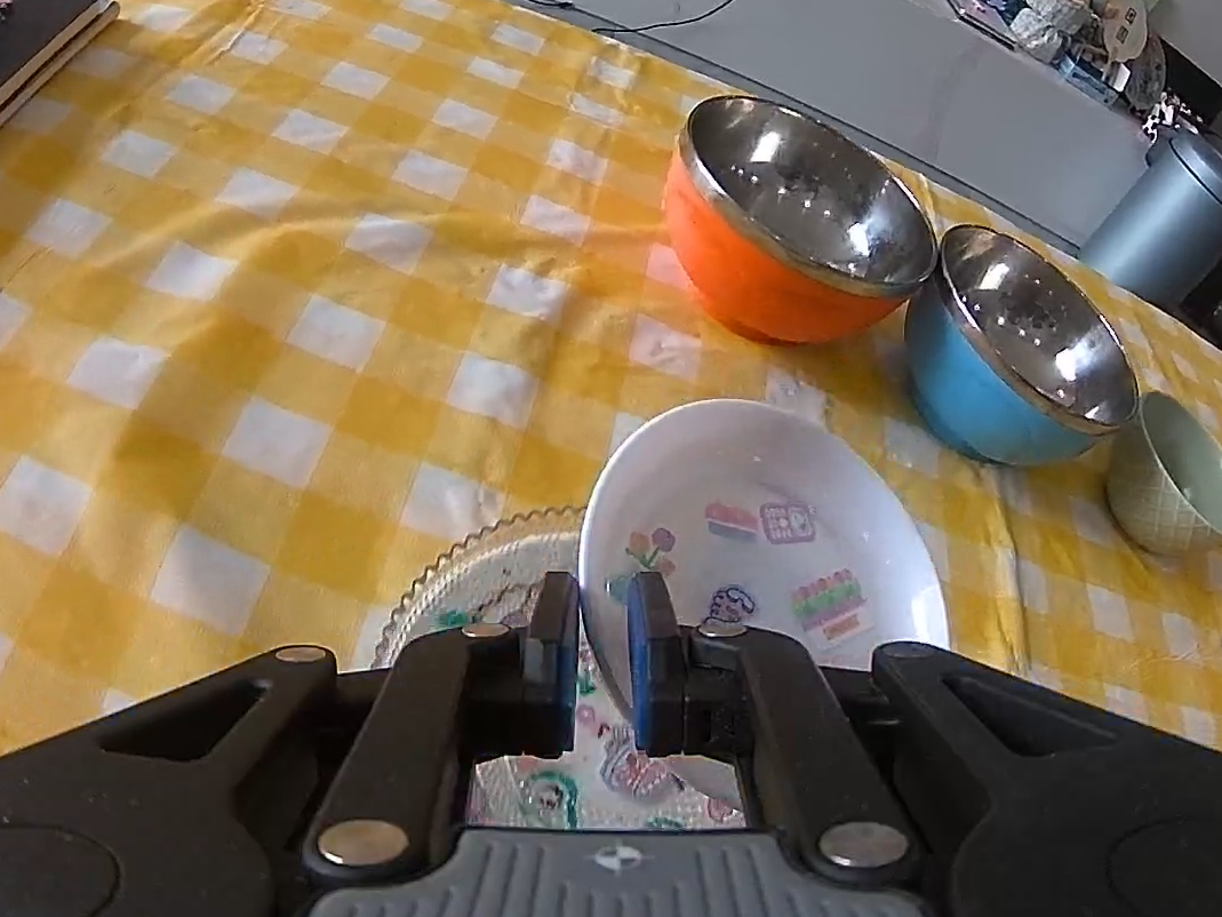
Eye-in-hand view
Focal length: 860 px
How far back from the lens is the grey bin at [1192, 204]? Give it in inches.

Approximately 50.3 in.

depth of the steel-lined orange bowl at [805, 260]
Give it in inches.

Approximately 11.8 in.

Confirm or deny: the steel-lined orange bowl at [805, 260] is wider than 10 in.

No.

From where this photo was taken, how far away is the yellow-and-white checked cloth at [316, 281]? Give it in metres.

Approximately 0.297 m.

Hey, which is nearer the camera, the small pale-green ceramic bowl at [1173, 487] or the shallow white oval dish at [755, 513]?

The shallow white oval dish.

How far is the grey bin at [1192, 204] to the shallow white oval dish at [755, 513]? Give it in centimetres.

Approximately 154.6 cm.

